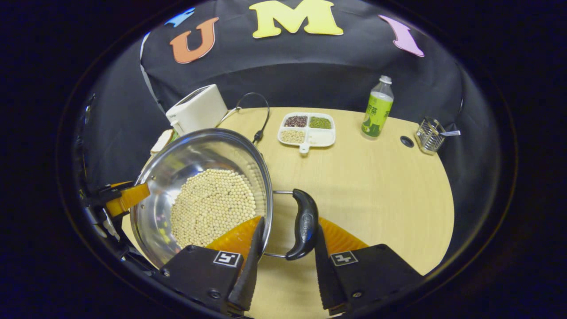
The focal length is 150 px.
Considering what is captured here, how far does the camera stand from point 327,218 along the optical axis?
0.243 m

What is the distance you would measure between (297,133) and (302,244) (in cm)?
33.8

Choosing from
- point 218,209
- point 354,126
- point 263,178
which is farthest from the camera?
point 354,126

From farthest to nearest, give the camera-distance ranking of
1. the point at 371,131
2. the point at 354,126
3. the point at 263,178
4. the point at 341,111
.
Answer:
the point at 341,111, the point at 354,126, the point at 371,131, the point at 263,178

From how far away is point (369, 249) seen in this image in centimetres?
6.2

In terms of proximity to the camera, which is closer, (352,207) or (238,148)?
(238,148)

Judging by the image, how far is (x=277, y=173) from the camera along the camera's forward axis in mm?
328

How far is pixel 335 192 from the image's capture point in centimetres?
27.8

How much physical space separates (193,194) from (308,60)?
0.611m

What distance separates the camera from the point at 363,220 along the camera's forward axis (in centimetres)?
22.6

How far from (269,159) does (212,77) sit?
55.2 centimetres

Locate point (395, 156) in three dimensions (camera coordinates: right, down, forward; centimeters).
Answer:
(31.0, -2.1, 30.9)

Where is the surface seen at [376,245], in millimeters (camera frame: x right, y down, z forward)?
(61, 62, 64)

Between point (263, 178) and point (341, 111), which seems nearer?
point (263, 178)

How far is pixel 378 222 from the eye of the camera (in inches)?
8.51

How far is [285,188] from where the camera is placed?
0.986ft

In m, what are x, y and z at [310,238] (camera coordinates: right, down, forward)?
(0.021, 0.070, 0.100)

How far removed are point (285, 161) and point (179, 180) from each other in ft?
0.821

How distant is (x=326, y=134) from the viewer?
372 mm

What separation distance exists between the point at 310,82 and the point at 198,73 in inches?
21.15

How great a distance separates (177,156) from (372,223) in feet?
1.333

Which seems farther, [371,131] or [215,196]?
[371,131]

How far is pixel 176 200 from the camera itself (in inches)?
8.23
